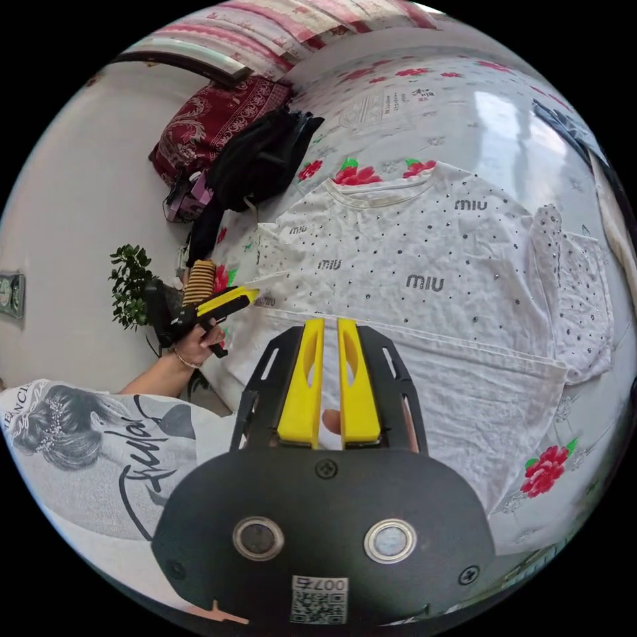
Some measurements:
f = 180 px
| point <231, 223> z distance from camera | 68.7 cm |
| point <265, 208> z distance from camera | 53.2 cm |
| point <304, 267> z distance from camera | 36.9 cm |
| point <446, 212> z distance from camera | 21.3 cm |
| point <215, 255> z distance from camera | 72.5 cm |
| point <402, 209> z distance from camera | 25.9 cm |
